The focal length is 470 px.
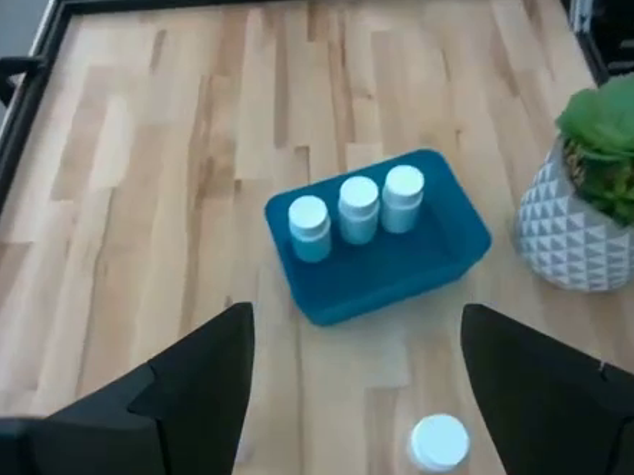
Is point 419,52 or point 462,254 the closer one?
point 462,254

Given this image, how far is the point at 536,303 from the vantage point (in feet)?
1.49

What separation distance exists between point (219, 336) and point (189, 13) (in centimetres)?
72.4

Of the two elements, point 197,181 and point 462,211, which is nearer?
point 462,211

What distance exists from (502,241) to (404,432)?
22.0cm

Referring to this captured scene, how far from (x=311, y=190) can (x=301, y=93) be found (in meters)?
0.20

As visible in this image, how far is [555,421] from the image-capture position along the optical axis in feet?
0.23

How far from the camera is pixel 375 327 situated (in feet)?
1.48

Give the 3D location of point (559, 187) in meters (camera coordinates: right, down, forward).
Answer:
(0.197, -0.041, 0.376)

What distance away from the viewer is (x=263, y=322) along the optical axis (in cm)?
45.9

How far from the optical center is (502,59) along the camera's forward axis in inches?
24.06

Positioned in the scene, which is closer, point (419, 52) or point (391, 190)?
point (391, 190)

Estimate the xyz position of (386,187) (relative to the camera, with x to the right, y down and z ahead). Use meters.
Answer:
(0.066, -0.048, 0.449)

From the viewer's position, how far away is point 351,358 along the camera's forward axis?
0.44m

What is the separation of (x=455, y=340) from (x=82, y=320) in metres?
0.37

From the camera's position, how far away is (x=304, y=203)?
0.44 m

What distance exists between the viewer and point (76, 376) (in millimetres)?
443
